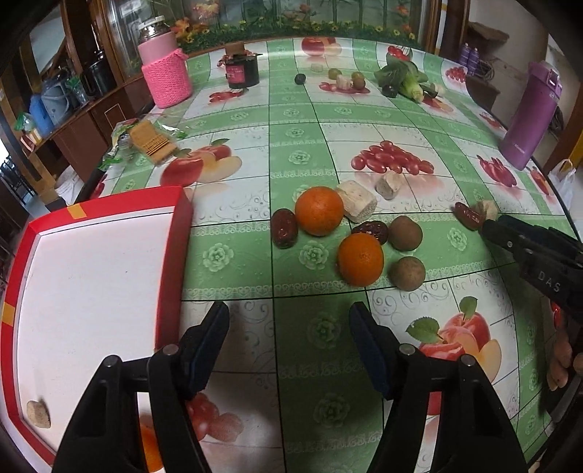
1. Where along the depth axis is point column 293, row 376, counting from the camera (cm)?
10.9 cm
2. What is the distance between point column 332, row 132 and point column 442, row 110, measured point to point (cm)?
27.1 cm
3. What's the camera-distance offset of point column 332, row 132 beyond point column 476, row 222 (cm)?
7.6 cm
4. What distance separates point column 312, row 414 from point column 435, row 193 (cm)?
20.3 cm
